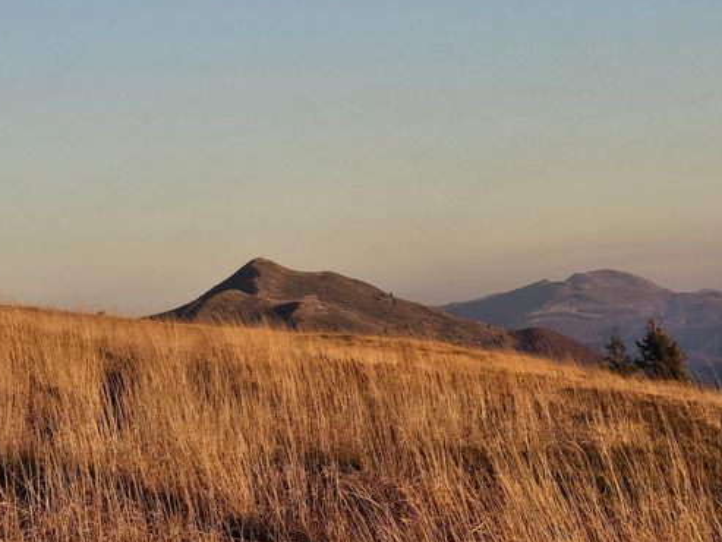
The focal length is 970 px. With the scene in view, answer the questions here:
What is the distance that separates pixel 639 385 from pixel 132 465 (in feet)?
32.9

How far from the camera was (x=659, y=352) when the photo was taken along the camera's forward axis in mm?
35606

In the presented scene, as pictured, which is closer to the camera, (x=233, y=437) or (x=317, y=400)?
(x=233, y=437)

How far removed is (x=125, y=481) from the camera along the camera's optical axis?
7726 mm

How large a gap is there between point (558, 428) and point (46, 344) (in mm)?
7087

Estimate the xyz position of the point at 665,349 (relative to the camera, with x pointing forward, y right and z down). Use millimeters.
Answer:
(35605, 11218, 2890)

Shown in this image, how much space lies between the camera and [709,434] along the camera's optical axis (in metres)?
11.1

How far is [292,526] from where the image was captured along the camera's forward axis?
6.67 m

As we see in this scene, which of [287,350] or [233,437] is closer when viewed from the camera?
[233,437]

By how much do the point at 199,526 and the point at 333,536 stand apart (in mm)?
1029

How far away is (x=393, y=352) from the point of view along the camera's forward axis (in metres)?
18.7

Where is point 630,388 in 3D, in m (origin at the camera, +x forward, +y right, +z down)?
(14.61, 4.07, 1.78)

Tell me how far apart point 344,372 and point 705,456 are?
5.36m

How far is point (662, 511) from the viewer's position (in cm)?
676

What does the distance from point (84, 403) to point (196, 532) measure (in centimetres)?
424

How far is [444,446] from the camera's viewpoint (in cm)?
876

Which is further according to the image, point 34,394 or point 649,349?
point 649,349

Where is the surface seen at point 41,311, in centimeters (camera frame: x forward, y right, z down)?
(2190, -719, 91)

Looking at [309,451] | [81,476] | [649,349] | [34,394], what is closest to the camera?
[81,476]

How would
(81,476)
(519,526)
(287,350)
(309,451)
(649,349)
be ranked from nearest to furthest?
(519,526)
(81,476)
(309,451)
(287,350)
(649,349)

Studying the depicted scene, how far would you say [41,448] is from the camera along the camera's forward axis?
27.6 ft

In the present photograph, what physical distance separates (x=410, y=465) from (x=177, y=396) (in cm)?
339

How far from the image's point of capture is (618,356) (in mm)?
35742
